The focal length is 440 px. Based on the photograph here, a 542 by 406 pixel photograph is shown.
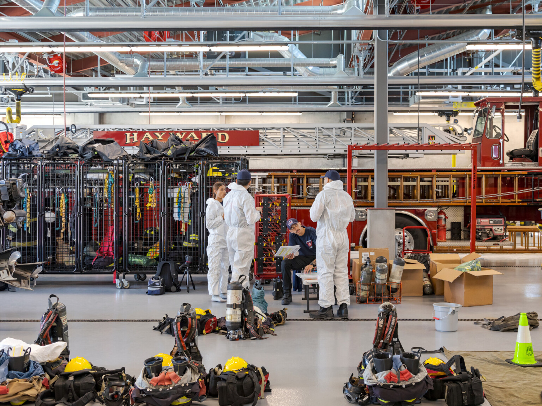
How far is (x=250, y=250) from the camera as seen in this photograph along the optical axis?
648cm

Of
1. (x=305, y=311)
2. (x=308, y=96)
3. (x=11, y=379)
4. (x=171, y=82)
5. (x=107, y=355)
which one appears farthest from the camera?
(x=308, y=96)

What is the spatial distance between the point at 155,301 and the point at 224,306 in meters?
1.25

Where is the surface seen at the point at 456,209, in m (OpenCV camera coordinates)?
(4.79, 0.18, 11.44)

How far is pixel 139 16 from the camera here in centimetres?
788

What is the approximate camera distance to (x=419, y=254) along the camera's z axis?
27.6 ft

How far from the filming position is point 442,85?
14.2 metres

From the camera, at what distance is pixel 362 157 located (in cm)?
1210

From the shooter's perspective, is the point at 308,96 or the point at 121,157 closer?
the point at 121,157

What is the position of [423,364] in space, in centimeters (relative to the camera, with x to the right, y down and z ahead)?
(128, 136, 373)

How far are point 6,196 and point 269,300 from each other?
4127mm

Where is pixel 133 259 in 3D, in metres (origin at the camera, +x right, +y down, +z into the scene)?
(-2.60, 1.07, 8.41)

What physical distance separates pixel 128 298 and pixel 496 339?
5.59 m

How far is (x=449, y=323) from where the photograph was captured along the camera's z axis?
5438 millimetres

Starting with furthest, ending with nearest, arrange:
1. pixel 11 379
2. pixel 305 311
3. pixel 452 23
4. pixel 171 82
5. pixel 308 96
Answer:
1. pixel 308 96
2. pixel 171 82
3. pixel 452 23
4. pixel 305 311
5. pixel 11 379

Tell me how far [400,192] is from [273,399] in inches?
340

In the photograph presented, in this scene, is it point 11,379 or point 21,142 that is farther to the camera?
point 21,142

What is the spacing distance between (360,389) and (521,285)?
6.52 metres

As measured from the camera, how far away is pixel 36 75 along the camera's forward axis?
14.1m

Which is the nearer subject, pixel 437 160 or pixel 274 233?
pixel 274 233

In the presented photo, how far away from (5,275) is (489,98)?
1043 cm

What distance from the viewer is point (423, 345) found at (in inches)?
195

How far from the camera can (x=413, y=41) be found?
9070 mm
